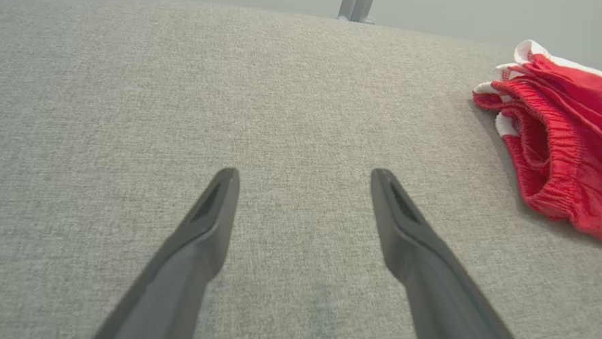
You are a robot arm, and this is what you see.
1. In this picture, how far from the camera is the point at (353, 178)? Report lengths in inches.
Estimated at 7.1 inches.
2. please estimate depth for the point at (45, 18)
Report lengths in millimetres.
The depth is 228 millimetres.
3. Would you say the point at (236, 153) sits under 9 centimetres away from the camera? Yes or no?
No
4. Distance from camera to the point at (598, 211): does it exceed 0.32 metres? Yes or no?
No
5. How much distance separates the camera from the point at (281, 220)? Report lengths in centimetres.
Looks like 15.5 centimetres.
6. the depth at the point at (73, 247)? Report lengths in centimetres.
Roughly 12.7 centimetres from the viewpoint.
